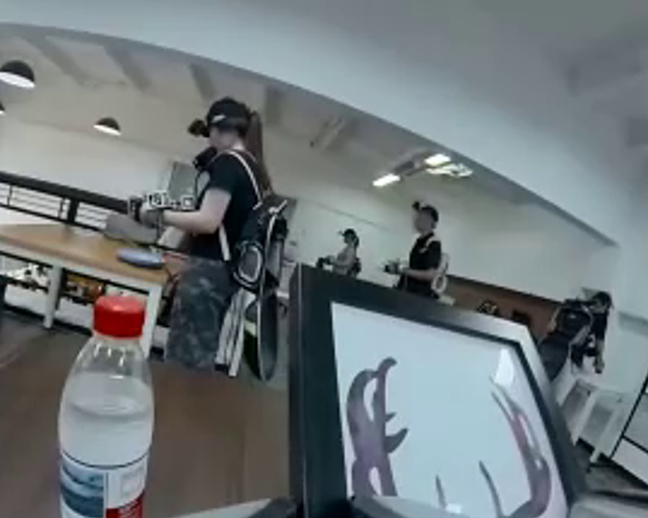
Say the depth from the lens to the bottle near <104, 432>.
0.19 metres

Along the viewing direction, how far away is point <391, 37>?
2.60 metres

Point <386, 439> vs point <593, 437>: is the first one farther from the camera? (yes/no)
no

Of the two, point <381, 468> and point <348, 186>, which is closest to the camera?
point <381, 468>

